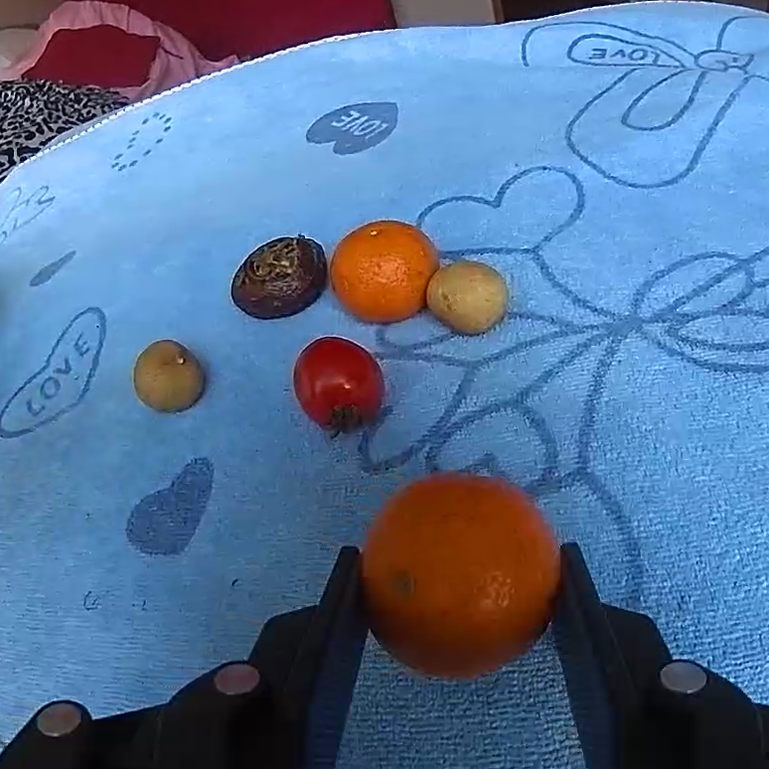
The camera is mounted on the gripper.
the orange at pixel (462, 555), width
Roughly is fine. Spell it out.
four centimetres
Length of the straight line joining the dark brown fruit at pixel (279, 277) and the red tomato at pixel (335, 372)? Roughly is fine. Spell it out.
seven centimetres
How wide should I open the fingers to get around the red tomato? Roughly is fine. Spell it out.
three centimetres
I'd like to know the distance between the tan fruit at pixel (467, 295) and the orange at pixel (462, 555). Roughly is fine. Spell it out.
eleven centimetres
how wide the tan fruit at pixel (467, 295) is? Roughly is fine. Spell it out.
three centimetres
